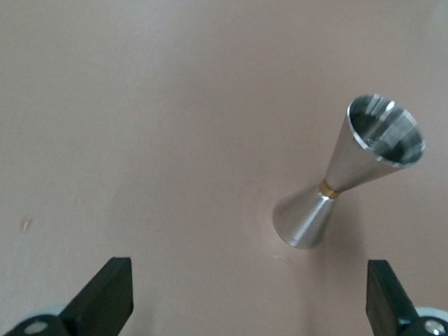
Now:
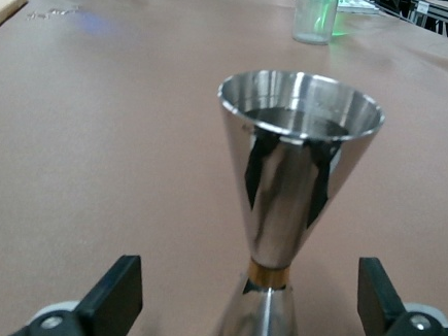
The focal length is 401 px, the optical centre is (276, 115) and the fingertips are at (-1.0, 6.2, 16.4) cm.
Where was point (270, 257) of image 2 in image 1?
[334, 183]
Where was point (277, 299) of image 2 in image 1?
[328, 202]
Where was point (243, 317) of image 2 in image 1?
[305, 202]
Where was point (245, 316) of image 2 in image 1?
[306, 202]
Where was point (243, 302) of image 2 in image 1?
[312, 195]
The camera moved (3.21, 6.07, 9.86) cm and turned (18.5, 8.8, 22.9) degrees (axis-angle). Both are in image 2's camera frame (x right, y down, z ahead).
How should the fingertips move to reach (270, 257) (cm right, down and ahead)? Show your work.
Same point in image 1: (334, 183)
Lens distortion: small
With the camera's turn undone = (334, 183) rotated by (-18.5, -8.8, -22.9) degrees = (327, 304)
Disparity in x = 327 - 270 = 57 px
Pixels from centre = 327 - 276 = 51 px
Depth = (focal length * move right - pixels from centre * move ahead) / disparity = (401 * 3.21 - 51 * 9.86) / 57 = (1287.21 - 502.86) / 57 = 784.35 / 57 = 13.8 cm
Right of the camera = (x - centre x) * depth / focal length = (270 - 276) * 13.8 / 401 = -0.2 cm
Down from the camera = (y - centre y) * depth / focal length = (257 - 115) * 13.8 / 401 = 4.9 cm
Offset = (right, down, depth) - fingertips = (-0.2, 4.9, 13.8) - (-1.0, 6.2, 16.4) = (0.8, -1.3, -2.6) cm
Would closing now pinch that exact spot? maybe
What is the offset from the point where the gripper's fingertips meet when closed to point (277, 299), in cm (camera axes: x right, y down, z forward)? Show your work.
Same point in image 1: (328, 202)
Lens distortion: small
With the camera's turn undone = (328, 202) rotated by (-18.5, -8.8, -22.9) degrees = (330, 328)
Disparity in x = 330 - 277 = 53 px
Pixels from centre = 330 - 276 = 54 px
Depth = (focal length * move right - pixels from centre * move ahead) / disparity = (401 * 3.21 - 54 * 9.86) / 53 = (1287.21 - 532.44) / 53 = 754.77 / 53 = 14.2 cm
Right of the camera = (x - centre x) * depth / focal length = (277 - 276) * 14.2 / 401 = 0.0 cm
Down from the camera = (y - centre y) * depth / focal length = (299 - 115) * 14.2 / 401 = 6.5 cm
Offset = (right, down, depth) - fingertips = (0.0, 6.5, 14.2) - (-1.0, 6.2, 16.4) = (1.0, 0.3, -2.2) cm
Would closing now pinch that exact spot? yes
